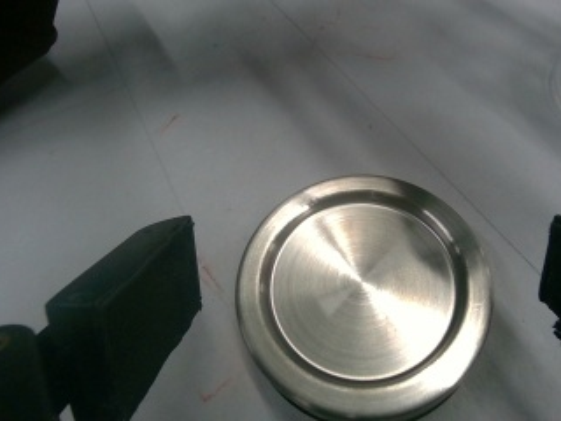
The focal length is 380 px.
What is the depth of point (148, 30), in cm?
21.1
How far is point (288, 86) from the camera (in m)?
0.179
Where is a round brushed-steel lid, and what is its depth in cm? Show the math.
Location: (363, 283)
Edges: (237, 297), (488, 297)
Size in pixels = 488 - 237 = 251 px
True size ~ 6.9 cm
Distance = focal length * true size / size in pixels = 380 * 6.9 / 251 = 10.4 cm
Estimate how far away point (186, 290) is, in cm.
8.2
